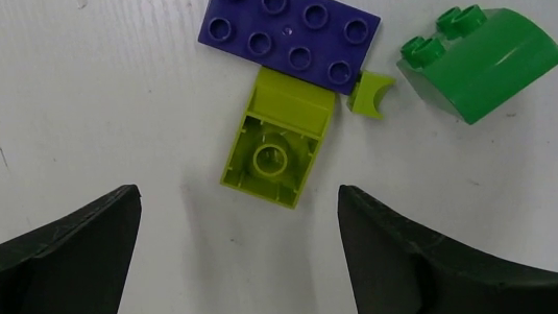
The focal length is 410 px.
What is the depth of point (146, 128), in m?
0.180
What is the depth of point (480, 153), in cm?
17.1
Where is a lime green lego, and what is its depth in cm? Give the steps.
Position in the image: (283, 129)
Edge pixels: (258, 197), (300, 81)
Size in pixels = sqrt((300 - 258)^2 + (197 - 81)^2) = 123 px
Actual size: about 4.8 cm
Depth = focal length * actual size / size in pixels = 410 * 4.8 / 123 = 16.0 cm
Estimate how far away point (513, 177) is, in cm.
17.3
